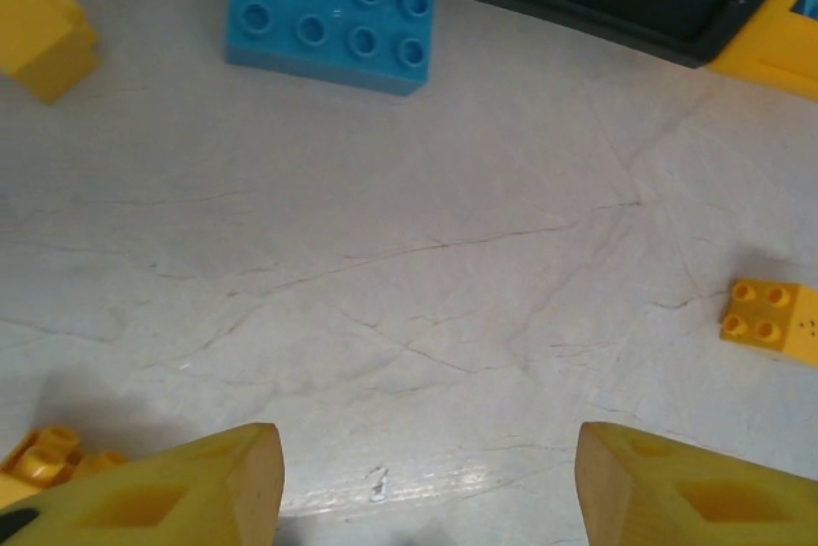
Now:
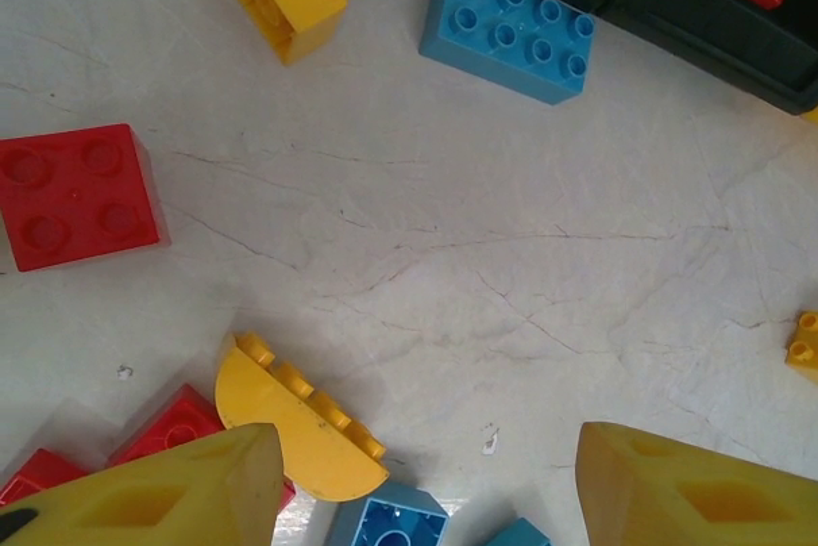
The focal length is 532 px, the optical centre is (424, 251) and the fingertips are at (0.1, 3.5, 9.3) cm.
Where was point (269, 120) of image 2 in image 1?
[38, 175]
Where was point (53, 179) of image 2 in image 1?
out of view
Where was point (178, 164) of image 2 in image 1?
out of view
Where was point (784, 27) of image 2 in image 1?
out of view
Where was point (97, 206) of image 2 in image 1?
out of view
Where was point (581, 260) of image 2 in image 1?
[464, 269]
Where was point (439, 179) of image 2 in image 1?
[272, 207]
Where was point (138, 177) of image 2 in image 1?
out of view
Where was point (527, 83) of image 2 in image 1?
[360, 79]
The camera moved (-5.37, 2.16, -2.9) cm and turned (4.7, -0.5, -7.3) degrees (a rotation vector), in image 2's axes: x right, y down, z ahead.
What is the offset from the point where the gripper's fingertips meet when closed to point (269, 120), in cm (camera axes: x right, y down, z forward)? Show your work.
Match in image 1: (38, 175)
Lens distortion: small
Without the rotation = (38, 175) rotated by (-4.7, 0.5, 7.3) degrees = (59, 172)
Shift in x = 59 − 269 = -210 px
Pixels from centre = 59 − 424 = -365 px
Depth = (focal length × move right − pixels from centre × move ahead) / shift = (532 × (-5.37) − (-365) × (-2.9)) / (-210) = (-2856.84 − 1058.5) / (-210) = -3915.34 / (-210) = 18.6 cm
Right of the camera = (x − centre x) × depth / focal length = (269 − 424) × 18.6 / 532 = -5.4 cm
Down from the camera = (y − centre y) × depth / focal length = (120 − 251) × 18.6 / 532 = -4.6 cm
From the fingertips = (right, down, depth) − fingertips = (-5.4, -4.6, 18.6) − (0.1, 3.5, 9.3) = (-5.5, -8.1, 9.3) cm
Is that point where the fingertips would close? no
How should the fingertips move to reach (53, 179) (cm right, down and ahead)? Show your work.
Match in image 1: out of view, so can't triangulate
Estimated depth ≈ 12.7 cm
Right of the camera ≈ -9.0 cm
Down from the camera ≈ -1.8 cm
From the fingertips = (right, down, depth) − fingertips = (-9.0, -1.8, 12.7) − (0.1, 3.5, 9.3) = (-9.1, -5.3, 3.4) cm
Is that point where the fingertips would close? no
